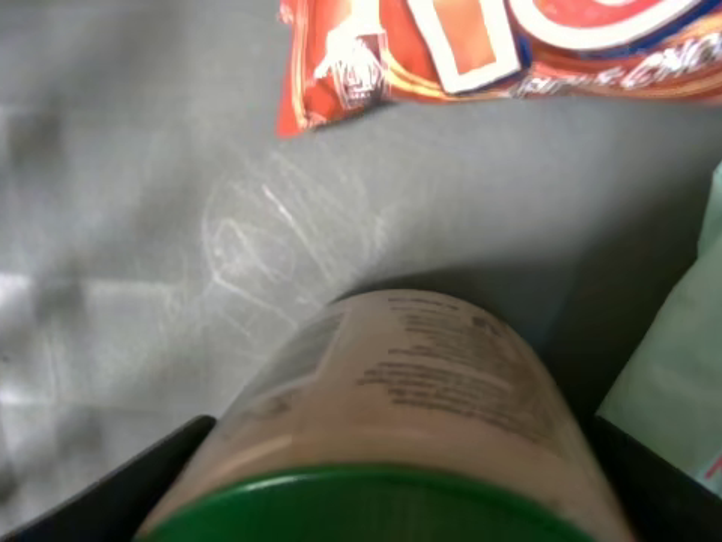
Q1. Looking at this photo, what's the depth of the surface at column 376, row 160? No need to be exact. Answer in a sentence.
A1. As far as I can tell, the surface at column 376, row 160 is 10 centimeters from the camera.

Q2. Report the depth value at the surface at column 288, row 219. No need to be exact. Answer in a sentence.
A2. Seen from the camera, the surface at column 288, row 219 lies at a depth of 11 centimeters.

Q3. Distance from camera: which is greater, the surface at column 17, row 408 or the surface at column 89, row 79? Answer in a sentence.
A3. Depth comparison of the surface at column 17, row 408 and the surface at column 89, row 79: the farther is the surface at column 17, row 408.

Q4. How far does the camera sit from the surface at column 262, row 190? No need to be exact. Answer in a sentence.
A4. The photo places the surface at column 262, row 190 at a depth of 10 centimeters.

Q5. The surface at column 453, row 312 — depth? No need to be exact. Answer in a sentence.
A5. Looking through the camera, the surface at column 453, row 312 is about 10 centimeters away.

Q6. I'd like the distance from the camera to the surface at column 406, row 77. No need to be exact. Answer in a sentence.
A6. Measured from the camera, the surface at column 406, row 77 is 8 centimeters away.

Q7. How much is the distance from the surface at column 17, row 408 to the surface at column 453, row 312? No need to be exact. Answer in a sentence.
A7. The distance separating the surface at column 17, row 408 and the surface at column 453, row 312 is roughly 11 centimeters.

